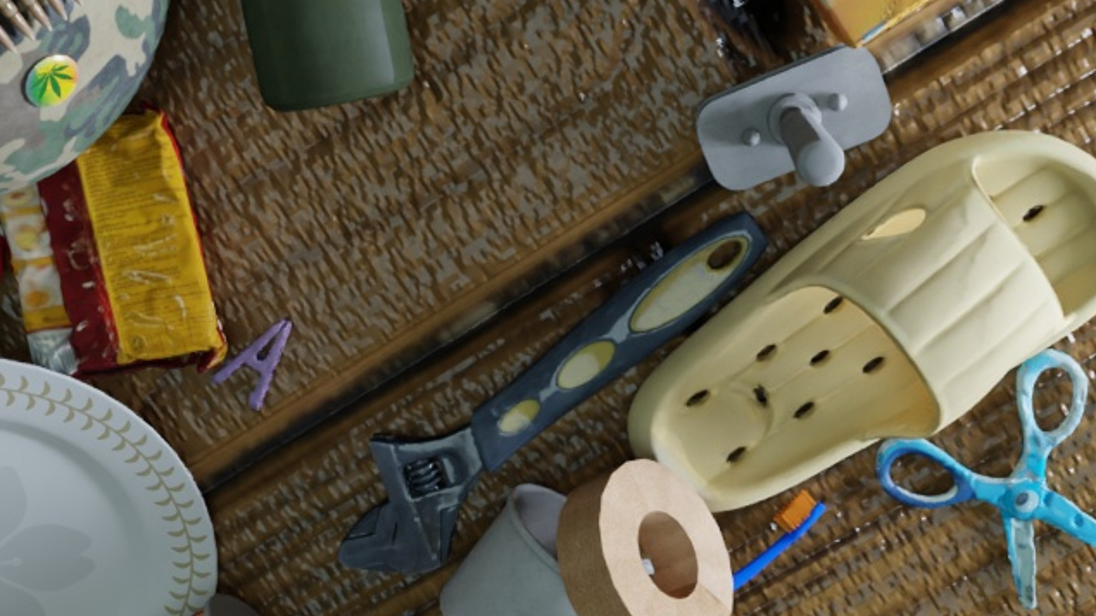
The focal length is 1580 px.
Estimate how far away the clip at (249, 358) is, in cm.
79.6
